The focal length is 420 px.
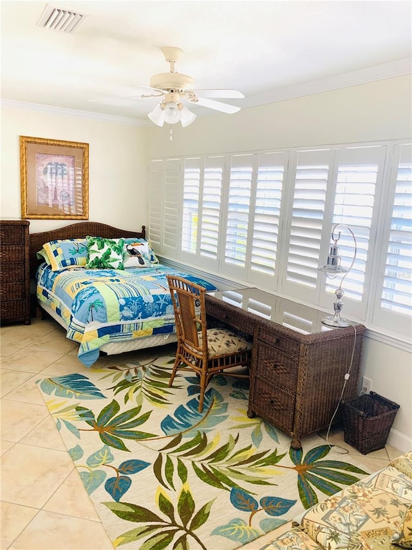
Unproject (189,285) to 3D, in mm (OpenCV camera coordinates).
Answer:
(-120, 80, 3076)

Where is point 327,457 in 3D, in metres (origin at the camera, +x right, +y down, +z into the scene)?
(0.77, 1.15, 2.66)

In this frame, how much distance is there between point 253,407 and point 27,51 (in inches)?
115

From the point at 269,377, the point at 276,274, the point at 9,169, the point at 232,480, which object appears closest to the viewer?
the point at 232,480

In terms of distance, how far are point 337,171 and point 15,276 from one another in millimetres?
3451

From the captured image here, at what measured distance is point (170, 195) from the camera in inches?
202

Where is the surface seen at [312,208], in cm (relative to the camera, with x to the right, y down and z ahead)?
(82, -51, 326)

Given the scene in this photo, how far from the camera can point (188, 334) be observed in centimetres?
321

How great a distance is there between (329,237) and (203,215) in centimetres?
173

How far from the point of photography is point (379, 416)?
2.66m

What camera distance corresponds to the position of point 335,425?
295cm

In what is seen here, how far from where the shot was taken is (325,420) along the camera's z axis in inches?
111

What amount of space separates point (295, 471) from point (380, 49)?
253 centimetres

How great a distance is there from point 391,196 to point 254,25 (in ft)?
4.38

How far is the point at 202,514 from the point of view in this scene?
2133mm

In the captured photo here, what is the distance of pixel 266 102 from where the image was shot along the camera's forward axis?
3635 millimetres

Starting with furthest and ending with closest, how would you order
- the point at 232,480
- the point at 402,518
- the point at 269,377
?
the point at 269,377, the point at 232,480, the point at 402,518

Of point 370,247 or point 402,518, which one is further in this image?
point 370,247

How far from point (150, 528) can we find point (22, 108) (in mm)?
4453

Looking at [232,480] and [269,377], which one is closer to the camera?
[232,480]

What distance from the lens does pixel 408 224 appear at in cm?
263

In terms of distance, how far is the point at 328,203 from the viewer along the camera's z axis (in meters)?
3.12

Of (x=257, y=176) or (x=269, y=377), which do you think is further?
(x=257, y=176)
